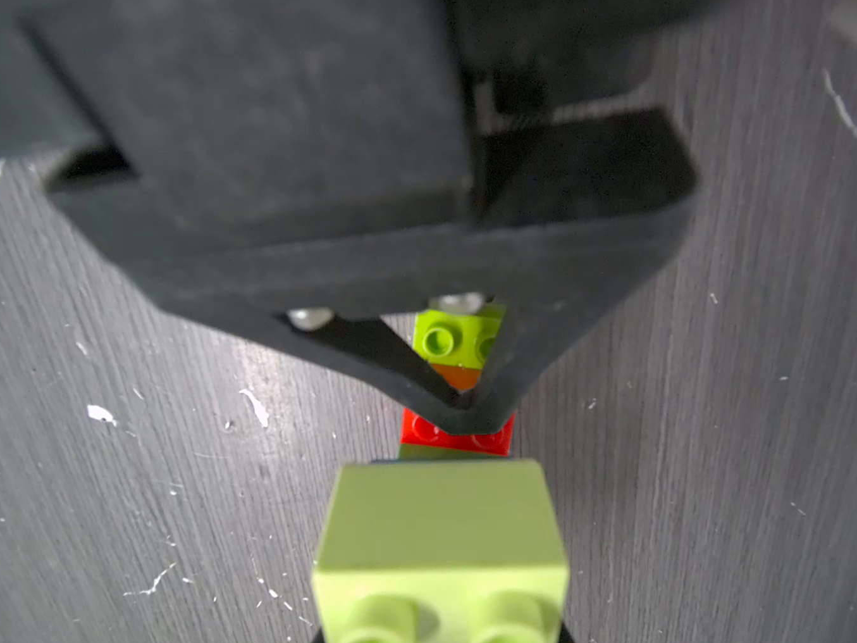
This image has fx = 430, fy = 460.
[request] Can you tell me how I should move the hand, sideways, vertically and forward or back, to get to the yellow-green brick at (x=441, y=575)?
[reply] Move the gripper 0.2 cm to the left, 4.1 cm up and 2.6 cm back.
